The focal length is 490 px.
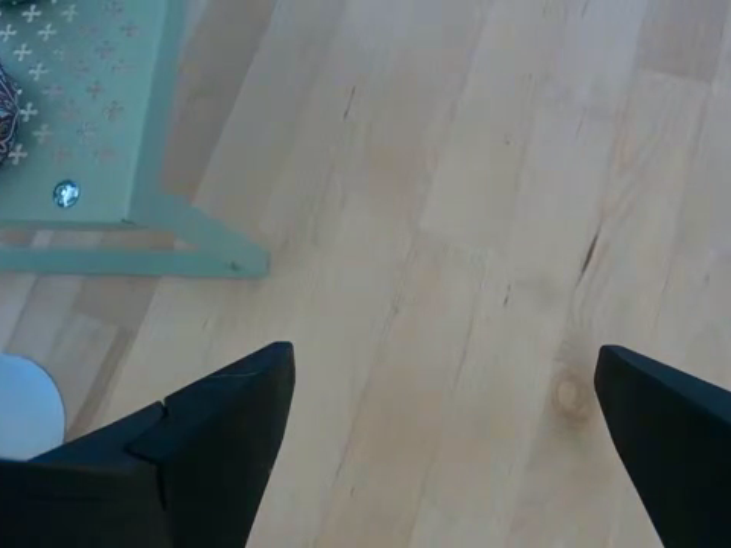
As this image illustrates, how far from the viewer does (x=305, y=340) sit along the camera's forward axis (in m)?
0.289

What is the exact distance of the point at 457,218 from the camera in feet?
0.953

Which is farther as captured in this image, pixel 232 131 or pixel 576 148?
pixel 232 131

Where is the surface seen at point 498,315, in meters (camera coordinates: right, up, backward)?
(0.076, -0.024, -0.274)

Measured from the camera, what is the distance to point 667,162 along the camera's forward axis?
27.7 cm

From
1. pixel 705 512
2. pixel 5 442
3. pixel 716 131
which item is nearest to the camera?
pixel 705 512

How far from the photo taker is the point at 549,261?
0.276 meters

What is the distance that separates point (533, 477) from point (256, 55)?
1.028 feet

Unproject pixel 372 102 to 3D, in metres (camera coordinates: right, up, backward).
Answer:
(0.005, 0.109, -0.316)

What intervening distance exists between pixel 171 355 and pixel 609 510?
259mm

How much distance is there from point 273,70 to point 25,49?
167mm

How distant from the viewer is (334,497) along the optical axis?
267mm

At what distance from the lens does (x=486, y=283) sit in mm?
279

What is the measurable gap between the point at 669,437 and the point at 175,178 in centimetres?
31.5

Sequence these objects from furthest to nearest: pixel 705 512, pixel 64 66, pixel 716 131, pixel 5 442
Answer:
pixel 716 131
pixel 5 442
pixel 64 66
pixel 705 512

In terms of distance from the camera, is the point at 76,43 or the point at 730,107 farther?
the point at 730,107

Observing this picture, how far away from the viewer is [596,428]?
0.253 m

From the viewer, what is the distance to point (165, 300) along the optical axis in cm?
30.9

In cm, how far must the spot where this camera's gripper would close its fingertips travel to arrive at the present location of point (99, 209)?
12.7

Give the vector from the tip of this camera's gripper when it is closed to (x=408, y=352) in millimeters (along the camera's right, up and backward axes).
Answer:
(8, -24, -169)

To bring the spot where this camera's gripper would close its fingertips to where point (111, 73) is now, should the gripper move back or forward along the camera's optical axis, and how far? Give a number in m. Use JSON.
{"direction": "forward", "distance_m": 0.072}

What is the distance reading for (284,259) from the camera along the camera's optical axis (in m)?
0.302

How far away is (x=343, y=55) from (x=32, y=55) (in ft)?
0.616

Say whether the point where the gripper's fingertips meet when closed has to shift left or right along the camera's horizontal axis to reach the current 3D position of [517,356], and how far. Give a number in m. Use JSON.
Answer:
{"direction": "right", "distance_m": 0.067}

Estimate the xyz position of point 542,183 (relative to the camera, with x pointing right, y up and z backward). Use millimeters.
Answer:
(106, 54, -287)

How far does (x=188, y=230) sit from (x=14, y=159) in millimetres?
60
